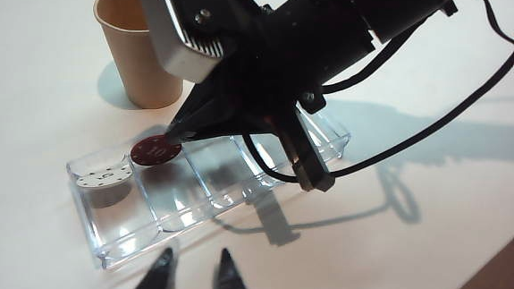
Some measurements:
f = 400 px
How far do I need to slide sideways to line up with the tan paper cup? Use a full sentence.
Relative to the jaws, the side-to-side position of the tan paper cup is 68 mm left.

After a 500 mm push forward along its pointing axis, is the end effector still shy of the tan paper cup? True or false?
false

